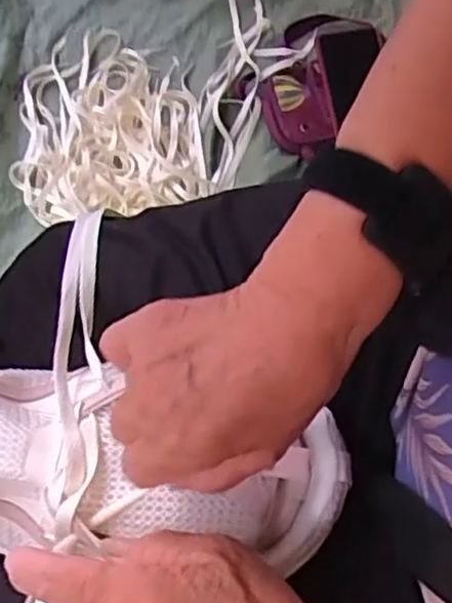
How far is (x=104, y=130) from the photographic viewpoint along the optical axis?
84.2 cm

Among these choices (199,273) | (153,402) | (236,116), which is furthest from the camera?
(236,116)

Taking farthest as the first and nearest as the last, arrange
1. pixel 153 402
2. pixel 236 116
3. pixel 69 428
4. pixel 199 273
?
pixel 236 116 > pixel 199 273 > pixel 69 428 > pixel 153 402

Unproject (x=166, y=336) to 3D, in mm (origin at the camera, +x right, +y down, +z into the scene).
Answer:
(-23, 14, 285)

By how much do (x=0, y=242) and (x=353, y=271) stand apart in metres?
0.614

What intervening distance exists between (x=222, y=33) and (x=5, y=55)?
0.265m

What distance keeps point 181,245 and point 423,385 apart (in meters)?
0.155

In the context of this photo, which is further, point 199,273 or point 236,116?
point 236,116

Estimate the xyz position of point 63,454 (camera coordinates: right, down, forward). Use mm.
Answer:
(-75, 71, 335)

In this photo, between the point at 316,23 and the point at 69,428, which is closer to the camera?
the point at 69,428

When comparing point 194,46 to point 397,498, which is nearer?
point 397,498

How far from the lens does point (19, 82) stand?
2.844ft

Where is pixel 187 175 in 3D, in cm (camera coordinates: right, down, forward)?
(-4.4, -14.7, 82.0)

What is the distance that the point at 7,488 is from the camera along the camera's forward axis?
34.6 centimetres

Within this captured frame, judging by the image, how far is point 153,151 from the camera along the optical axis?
822 millimetres

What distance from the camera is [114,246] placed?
41.1 cm

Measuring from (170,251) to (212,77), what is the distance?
0.537m

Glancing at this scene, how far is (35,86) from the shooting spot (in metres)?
0.873

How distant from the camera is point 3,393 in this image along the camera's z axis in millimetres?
365

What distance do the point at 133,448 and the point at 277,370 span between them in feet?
0.219

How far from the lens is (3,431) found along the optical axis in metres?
0.343

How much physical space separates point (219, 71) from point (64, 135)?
0.207m

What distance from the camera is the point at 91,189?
2.523 feet
